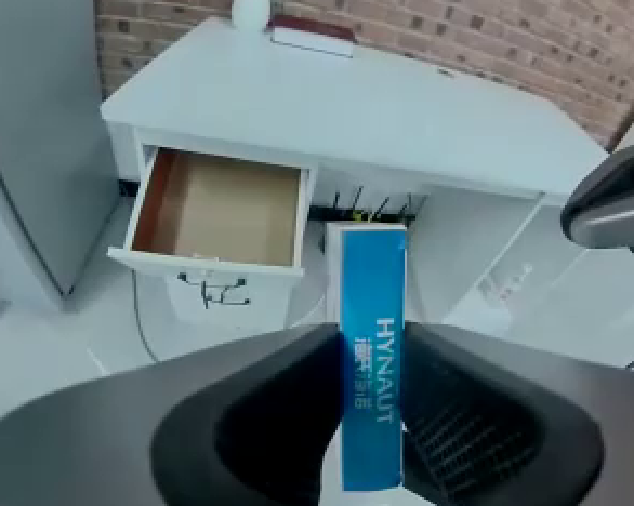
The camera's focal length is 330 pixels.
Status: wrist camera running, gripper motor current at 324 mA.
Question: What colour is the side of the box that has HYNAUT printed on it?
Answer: The side with HYNAUT printed on it is blue.

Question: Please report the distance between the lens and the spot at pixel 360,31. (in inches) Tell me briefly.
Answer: 34.7 inches or so.

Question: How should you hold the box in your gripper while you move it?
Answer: Grip it firmly enough that it doesn't slip, but gently enough that its sides aren't crushed.

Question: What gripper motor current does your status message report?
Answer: 324 mA

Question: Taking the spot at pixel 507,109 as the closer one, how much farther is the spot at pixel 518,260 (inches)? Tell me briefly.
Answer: Close to 10.6 inches.

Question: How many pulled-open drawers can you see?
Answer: Just one.

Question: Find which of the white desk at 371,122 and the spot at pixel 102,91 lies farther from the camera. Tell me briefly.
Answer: I'd go with the spot at pixel 102,91.

